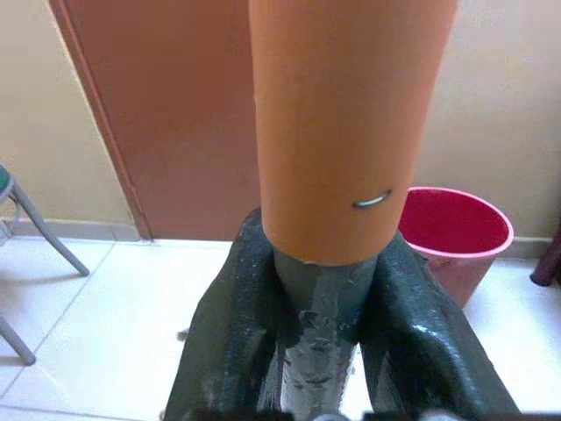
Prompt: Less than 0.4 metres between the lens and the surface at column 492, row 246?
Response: No.

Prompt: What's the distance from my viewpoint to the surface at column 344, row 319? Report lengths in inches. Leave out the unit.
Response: 2.8

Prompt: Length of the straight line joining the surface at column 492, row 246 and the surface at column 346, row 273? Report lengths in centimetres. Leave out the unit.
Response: 93.7

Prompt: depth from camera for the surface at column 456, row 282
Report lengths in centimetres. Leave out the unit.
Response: 82.3

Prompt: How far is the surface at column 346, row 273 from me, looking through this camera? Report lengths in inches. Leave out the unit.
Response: 2.4

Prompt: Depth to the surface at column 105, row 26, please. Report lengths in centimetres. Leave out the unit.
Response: 86.9

